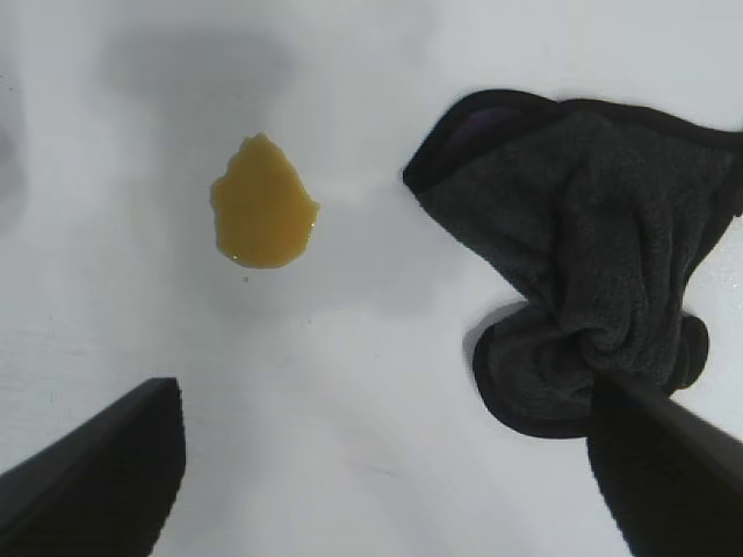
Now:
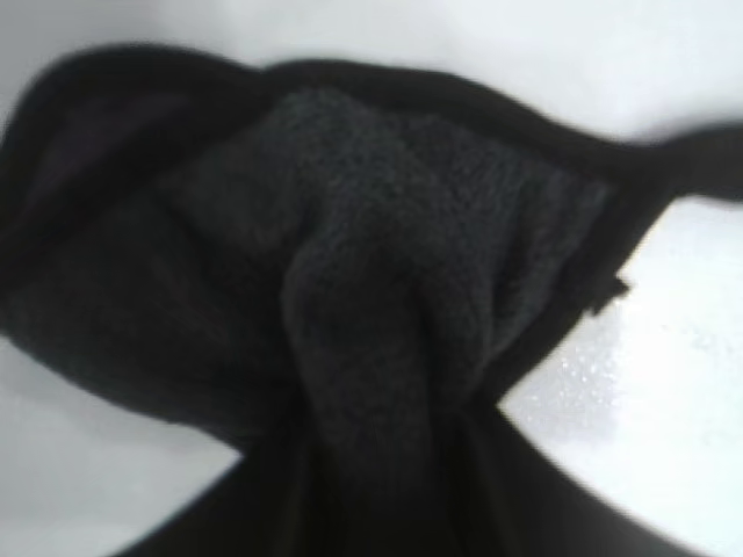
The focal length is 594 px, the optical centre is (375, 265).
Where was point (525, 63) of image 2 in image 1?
[686, 108]
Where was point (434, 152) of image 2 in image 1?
[639, 145]
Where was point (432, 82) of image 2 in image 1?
[641, 115]
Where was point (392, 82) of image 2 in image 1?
[622, 114]
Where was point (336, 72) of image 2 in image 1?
[597, 108]
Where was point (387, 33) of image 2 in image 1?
[623, 93]
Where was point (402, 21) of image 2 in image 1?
[630, 88]
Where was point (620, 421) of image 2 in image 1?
[723, 289]
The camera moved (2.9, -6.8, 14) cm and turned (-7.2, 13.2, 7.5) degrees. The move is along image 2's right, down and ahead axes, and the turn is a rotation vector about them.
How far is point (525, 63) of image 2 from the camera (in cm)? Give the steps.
Same point in image 1: (686, 108)
Lens distortion: small
Corrected for the turn = (686, 108) rotated by (7.2, -13.2, -7.5) degrees = (511, 12)
Disparity in y = 12 - 63 = -51 px
Pixels from centre = 12 - 265 = -253 px
Depth = (focal length * move down - pixels from centre * move ahead) / disparity = (594 * (-6.8) - (-253) * 14) / (-51) = (-4039.2 - (-3542)) / (-51) = -497.2 / (-51) = 9.7 cm
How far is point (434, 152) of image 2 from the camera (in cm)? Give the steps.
Same point in image 1: (639, 145)
Lens distortion: small
Corrected for the turn = (639, 145) rotated by (7.2, -13.2, -7.5) degrees = (473, 52)
Disparity in y = 52 - 152 = -100 px
Pixels from centre = 52 - 265 = -213 px
Depth = (focal length * move down - pixels from centre * move ahead) / disparity = (594 * (-6.8) - (-213) * 14) / (-100) = (-4039.2 - (-2982)) / (-100) = -1057.2 / (-100) = 10.6 cm
